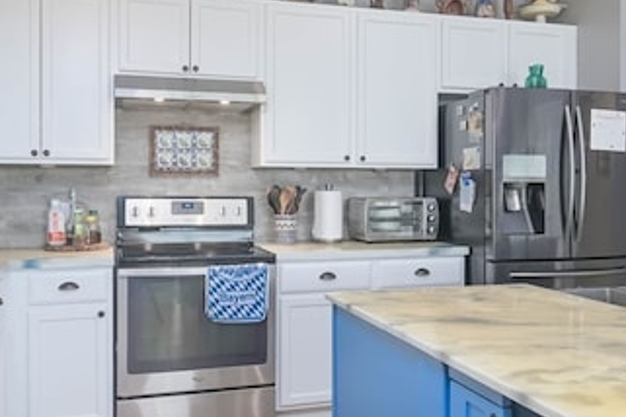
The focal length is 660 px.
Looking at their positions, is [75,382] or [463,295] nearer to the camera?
[463,295]

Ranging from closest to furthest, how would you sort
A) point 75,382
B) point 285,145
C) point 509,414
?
point 509,414 < point 75,382 < point 285,145

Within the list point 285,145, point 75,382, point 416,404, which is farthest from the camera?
point 285,145

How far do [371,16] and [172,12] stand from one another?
1.12m

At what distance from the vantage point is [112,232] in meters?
3.63

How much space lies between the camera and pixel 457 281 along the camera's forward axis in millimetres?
3614

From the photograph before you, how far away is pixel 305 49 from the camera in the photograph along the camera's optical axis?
360cm

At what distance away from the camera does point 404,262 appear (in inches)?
139

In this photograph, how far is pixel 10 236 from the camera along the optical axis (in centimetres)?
350

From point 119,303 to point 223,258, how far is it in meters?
0.51

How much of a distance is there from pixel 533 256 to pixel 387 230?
31.6 inches

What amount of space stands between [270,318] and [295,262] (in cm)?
31

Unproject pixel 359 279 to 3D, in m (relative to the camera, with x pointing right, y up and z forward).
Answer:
(0.25, -0.37, 3.45)

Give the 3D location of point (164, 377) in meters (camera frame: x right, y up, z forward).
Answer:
(-0.69, -0.78, 3.13)

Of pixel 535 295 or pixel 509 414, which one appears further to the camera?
pixel 535 295

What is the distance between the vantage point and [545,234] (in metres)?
3.44

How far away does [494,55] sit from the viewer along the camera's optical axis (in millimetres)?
3916

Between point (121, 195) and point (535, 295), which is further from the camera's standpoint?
point (121, 195)

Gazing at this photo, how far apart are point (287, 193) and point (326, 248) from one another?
1.48 feet

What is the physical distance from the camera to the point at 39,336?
9.78 feet

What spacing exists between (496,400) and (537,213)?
2.33 metres

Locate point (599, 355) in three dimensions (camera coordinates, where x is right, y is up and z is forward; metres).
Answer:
(0.57, -0.29, 1.32)

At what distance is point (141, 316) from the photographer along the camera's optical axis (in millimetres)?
3083
